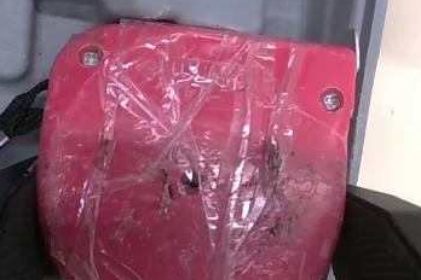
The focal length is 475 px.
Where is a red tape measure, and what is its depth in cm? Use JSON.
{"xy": [189, 222], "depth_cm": 8.2}
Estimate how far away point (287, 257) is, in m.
0.085
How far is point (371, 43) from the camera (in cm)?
9.8
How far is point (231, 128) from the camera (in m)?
0.084
